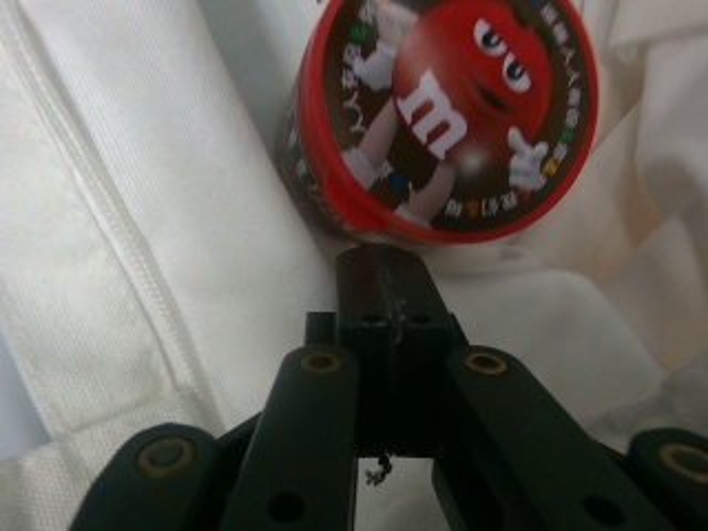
**Estimate how far the point at x=700, y=32 lies from the red-lidded candy tub at pixel x=445, y=122 in the physical scene.**
10.1 cm

**How far from the camera would you say the point at x=461, y=352 is?**
7.6 cm

**Less than 20 cm from the camera: is that where the red-lidded candy tub at pixel x=445, y=122 is?**
yep

**Does the point at x=295, y=47 lie farther from the camera than the point at x=346, y=304?**
yep

**Depth reading at the point at x=700, y=32?**
14.4 cm

